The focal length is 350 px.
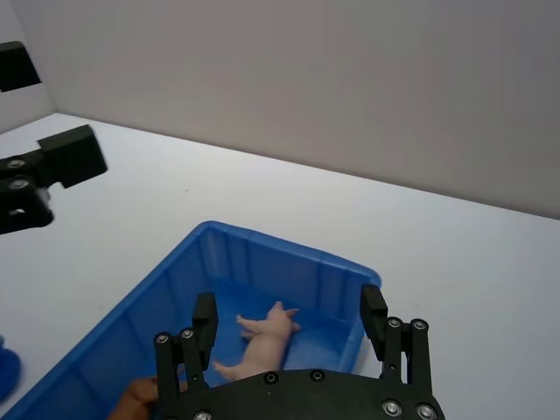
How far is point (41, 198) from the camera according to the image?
0.369 ft

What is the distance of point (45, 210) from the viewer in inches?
4.49

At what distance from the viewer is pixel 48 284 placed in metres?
0.382

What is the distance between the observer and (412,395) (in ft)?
0.341

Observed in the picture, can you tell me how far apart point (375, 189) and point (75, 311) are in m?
0.408

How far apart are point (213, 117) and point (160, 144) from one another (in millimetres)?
113

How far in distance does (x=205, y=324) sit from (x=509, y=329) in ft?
0.995

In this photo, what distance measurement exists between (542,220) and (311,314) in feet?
1.117

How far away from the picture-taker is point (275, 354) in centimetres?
27.3

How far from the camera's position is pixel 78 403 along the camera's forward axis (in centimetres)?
23.9

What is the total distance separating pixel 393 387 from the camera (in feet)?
0.351

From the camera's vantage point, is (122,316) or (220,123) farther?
(220,123)

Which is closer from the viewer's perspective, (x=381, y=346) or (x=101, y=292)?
(x=381, y=346)

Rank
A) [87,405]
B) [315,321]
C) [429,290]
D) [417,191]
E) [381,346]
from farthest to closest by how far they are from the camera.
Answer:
[417,191] > [429,290] > [315,321] > [87,405] > [381,346]

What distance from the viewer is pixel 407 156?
49.1 centimetres

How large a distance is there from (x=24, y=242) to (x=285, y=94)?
1.339 ft

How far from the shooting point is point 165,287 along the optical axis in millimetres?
297

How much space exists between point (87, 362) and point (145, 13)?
0.526m

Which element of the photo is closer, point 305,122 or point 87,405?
point 87,405

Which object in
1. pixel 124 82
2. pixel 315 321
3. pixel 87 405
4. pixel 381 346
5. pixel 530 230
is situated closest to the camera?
pixel 381 346

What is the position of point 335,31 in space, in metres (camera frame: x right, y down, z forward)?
(0.074, -0.231, 0.441)

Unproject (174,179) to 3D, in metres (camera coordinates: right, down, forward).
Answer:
(-0.162, -0.048, 0.537)

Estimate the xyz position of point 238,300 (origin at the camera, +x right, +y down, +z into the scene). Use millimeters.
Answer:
(-40, 91, 347)
